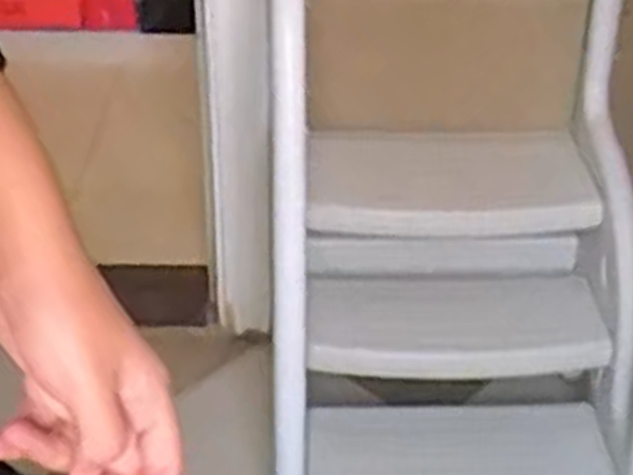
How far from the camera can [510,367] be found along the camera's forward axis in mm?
1230

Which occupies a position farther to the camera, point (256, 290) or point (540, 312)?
point (256, 290)

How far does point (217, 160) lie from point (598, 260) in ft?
1.659

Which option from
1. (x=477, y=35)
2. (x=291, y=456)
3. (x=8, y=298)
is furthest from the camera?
(x=477, y=35)

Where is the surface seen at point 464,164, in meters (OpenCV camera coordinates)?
(0.194, -0.096, 1.336)

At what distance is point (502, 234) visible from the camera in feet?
4.253

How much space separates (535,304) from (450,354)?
0.395 feet

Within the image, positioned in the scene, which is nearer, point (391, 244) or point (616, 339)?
point (616, 339)

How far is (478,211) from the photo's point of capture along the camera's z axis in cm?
131.4

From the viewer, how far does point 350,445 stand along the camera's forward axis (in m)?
1.222

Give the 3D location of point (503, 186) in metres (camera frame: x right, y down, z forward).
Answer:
(0.241, -0.066, 1.310)

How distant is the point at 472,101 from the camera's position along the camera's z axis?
1322 mm

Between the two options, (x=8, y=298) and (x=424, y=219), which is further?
(x=424, y=219)

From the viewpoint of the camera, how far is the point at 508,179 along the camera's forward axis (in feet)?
4.287

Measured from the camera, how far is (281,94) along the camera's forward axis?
40.73 inches

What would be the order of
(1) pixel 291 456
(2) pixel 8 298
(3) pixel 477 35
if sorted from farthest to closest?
(3) pixel 477 35, (1) pixel 291 456, (2) pixel 8 298

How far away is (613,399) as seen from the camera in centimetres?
120.9

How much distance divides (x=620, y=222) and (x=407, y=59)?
0.348 meters

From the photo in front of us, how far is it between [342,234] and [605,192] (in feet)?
1.130

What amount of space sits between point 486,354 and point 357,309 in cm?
17.6

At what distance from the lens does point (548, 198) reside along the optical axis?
1.282m

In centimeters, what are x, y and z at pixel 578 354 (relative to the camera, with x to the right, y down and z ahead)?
(30.7, 13.7, 120.1)

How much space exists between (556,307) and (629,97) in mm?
279
